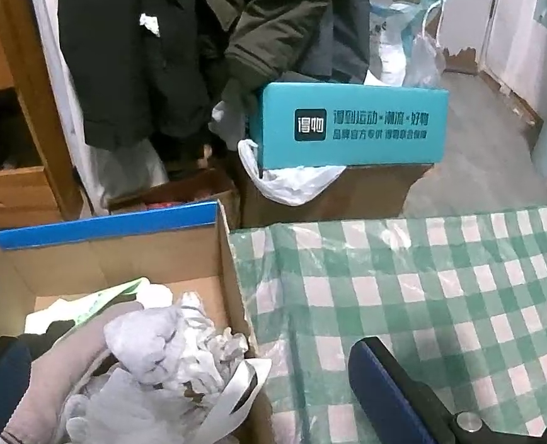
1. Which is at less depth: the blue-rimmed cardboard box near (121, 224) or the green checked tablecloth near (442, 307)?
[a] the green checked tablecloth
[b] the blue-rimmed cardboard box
b
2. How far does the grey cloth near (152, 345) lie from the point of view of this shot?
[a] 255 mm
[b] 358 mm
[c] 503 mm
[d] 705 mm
a
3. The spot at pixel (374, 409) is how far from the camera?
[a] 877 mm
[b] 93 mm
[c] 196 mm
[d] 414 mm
b
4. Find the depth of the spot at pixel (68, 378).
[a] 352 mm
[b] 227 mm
b
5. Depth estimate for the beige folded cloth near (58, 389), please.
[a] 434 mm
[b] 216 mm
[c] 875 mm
b
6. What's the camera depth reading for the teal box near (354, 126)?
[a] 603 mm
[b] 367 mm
a
